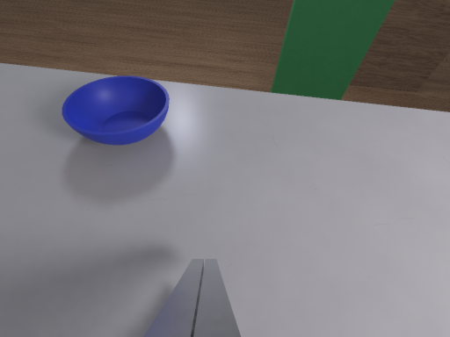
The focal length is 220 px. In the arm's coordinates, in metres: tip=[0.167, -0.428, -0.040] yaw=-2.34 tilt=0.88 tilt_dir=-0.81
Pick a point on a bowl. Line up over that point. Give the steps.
Bowl: pixel (117, 109)
Spot straight below the gripper: (204, 271)
Gap right in the picture ≈ -0.100 m
Gap up in the picture ≈ 0.158 m
Picture right, in the arm's axes = (cos(yaw), sin(yaw)) = (cos(-2.34), sin(-2.34)) = (-0.696, -0.718)
Picture up, in the arm's axes = (-sin(yaw), cos(yaw)) = (0.718, -0.696)
Move = gap right × picture right + gap up × picture up = -0.100 × (-0.696, -0.718) + 0.158 × (0.718, -0.696) = (0.183, -0.038) m
Target = tip + move = (0.167, -0.428) + (0.183, -0.038) = (0.350, -0.466) m
Length of the move = √(0.183² + (-0.038)²) = 0.187 m
Lined up to begin with (within 0.02 m)? 0.187 ≥ 0.02, so no
